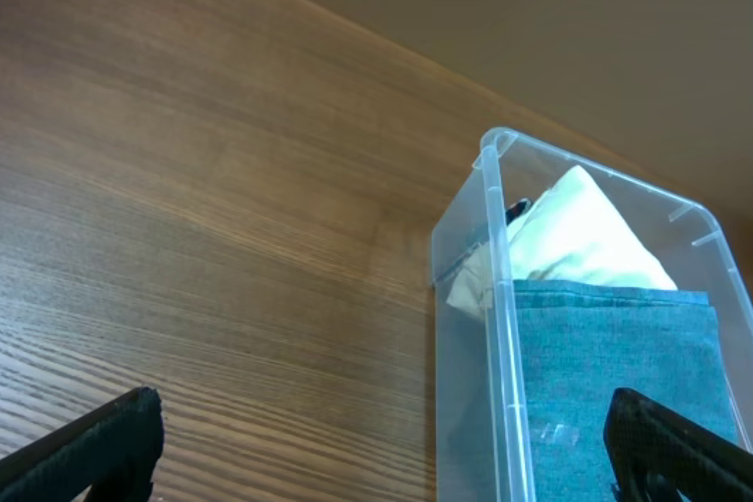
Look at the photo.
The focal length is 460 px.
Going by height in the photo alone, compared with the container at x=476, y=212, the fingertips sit lower.
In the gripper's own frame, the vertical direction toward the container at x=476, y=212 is down.
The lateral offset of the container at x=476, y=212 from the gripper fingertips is 2.7 inches to the right.
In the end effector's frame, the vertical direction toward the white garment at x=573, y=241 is down.
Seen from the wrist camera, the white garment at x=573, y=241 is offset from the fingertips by 5.6 inches to the right.
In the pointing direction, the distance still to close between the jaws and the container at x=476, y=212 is 10.5 inches.
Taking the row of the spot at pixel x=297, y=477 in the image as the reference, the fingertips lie above it.
